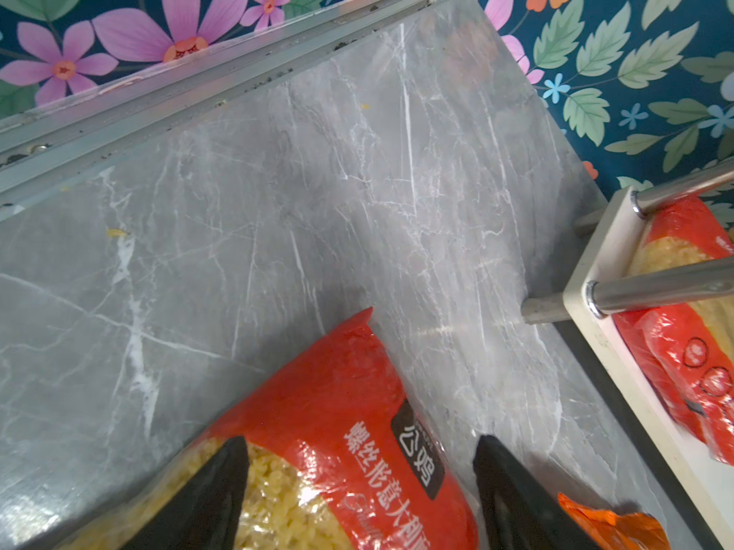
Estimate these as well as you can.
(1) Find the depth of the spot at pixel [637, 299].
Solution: ~0.226 meters
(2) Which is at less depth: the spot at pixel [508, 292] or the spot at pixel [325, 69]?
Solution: The spot at pixel [325, 69]
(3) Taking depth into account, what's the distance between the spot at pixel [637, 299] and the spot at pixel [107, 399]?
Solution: ~0.340 meters
